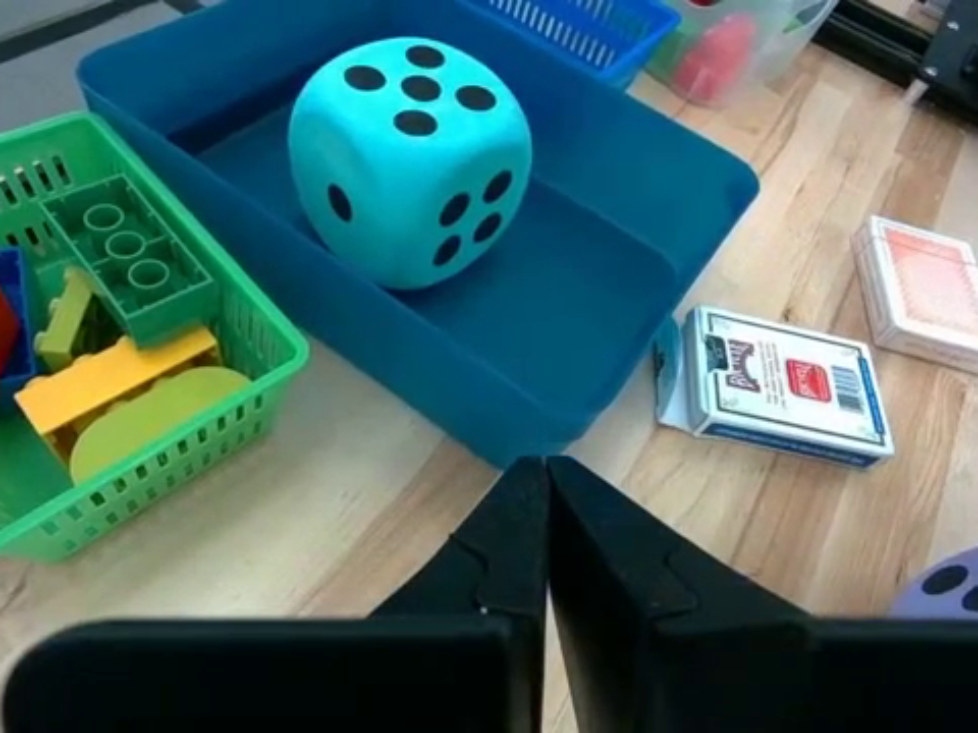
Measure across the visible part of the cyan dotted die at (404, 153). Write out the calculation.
True span ~ 10.4 cm
Opposite edges: (320, 69), (493, 241)
Span in pixels = sqrt((493 - 320)**2 + (241 - 69)**2) = 244 px
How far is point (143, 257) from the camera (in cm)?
23.6
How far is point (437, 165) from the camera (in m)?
0.25
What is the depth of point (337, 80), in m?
0.26
